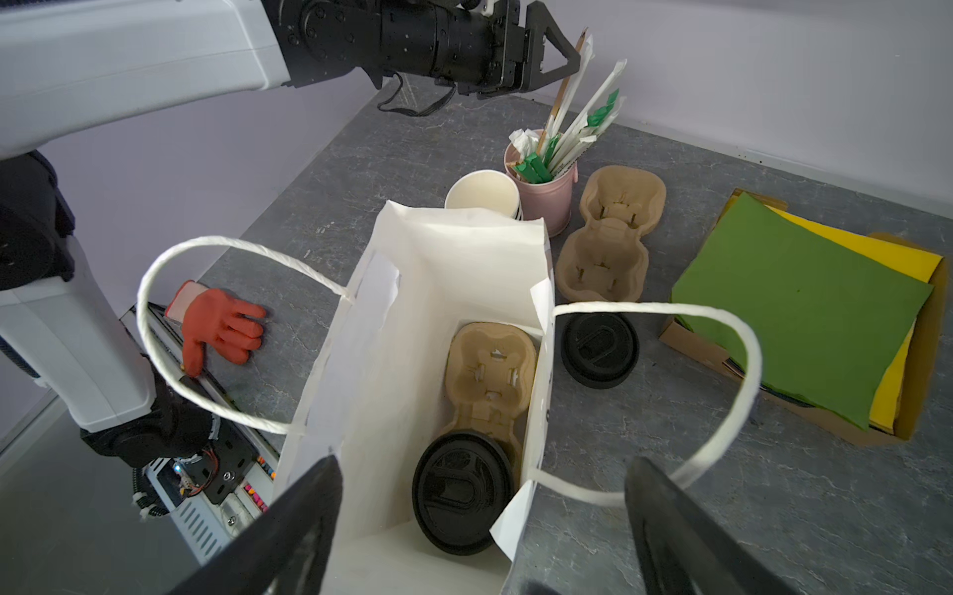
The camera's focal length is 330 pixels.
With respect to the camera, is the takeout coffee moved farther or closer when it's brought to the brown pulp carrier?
farther
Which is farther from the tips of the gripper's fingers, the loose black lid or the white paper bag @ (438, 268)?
the loose black lid
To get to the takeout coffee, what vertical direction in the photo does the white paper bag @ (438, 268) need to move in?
down
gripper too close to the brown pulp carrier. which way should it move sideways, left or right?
left
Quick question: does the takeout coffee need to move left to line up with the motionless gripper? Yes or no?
no
